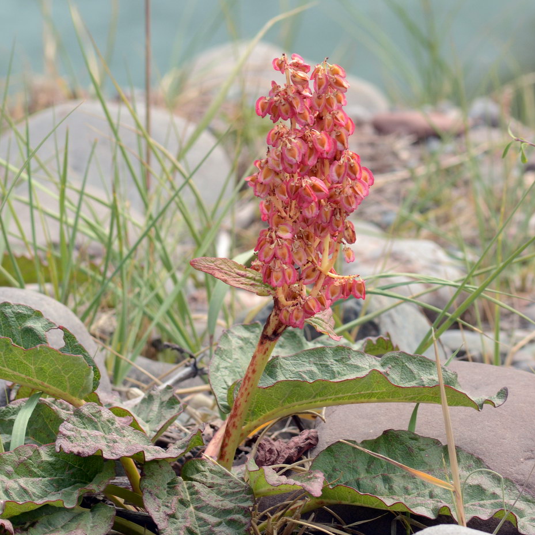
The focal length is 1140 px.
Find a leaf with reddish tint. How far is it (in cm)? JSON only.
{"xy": [424, 495], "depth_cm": 57.3}
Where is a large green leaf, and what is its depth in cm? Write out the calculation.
Location: (352, 382)
Endpoints: (228, 392), (507, 390)
Size in the image = sqrt((507 - 228)**2 + (392 - 390)**2) = 279 px
True size ~ 14.3 cm
Distance from the camera = focal length * true size / size in the image = 1140 * 14.3 / 279 = 58.4 cm
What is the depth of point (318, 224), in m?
0.531
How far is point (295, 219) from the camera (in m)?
0.532
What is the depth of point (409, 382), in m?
0.578
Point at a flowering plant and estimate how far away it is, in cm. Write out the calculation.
Location: (298, 215)
Endpoints: (230, 464), (323, 64)
Size in the image = sqrt((323 - 230)**2 + (464 - 64)**2) = 411 px
True size ~ 19.1 cm
Distance from the camera = focal length * true size / size in the image = 1140 * 19.1 / 411 = 53.0 cm
